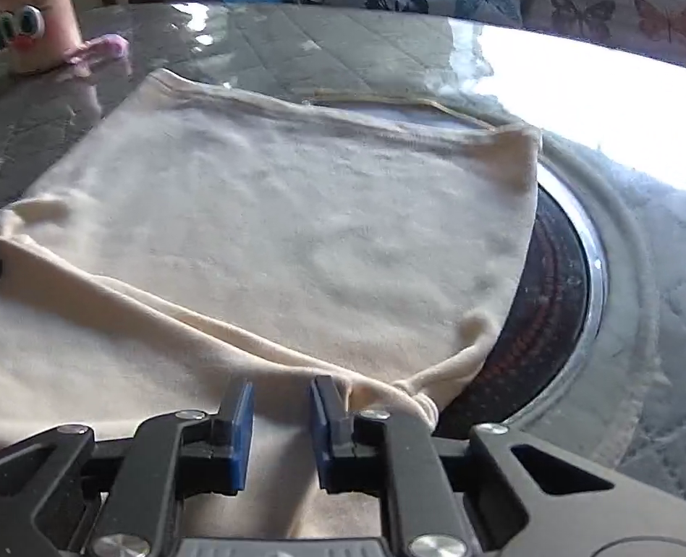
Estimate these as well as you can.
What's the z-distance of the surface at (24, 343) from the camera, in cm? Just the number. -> 19.6
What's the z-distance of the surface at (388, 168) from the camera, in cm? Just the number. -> 30.2
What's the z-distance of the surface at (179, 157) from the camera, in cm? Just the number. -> 32.0
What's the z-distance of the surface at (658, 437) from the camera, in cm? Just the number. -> 17.3
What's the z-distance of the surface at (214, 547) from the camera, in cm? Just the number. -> 5.6
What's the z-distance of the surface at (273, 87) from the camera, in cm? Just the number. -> 38.6
